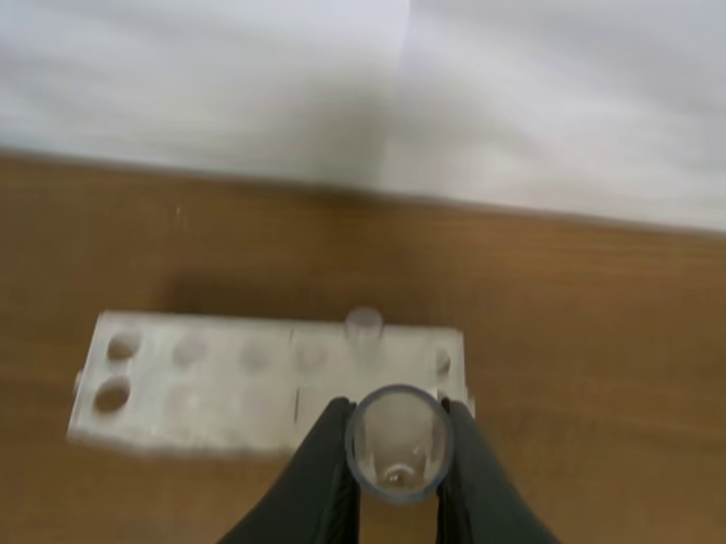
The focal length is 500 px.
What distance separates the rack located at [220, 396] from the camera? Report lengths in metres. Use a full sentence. The estimated depth of the rack located at [220, 396] from the camera is 0.237m.
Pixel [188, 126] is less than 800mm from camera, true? yep
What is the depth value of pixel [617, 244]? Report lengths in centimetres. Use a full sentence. Looking through the camera, pixel [617, 244] is about 38.0cm away.
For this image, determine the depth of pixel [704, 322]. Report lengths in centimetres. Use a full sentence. From the viewpoint of this photo, pixel [704, 322] is 35.6cm away.
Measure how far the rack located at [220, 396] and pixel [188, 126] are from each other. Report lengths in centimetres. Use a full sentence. Taking depth into account, the rack located at [220, 396] and pixel [188, 126] are 20.1cm apart.
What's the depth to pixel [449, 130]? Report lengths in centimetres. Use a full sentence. The range from the camera to pixel [449, 130] is 32.5cm.
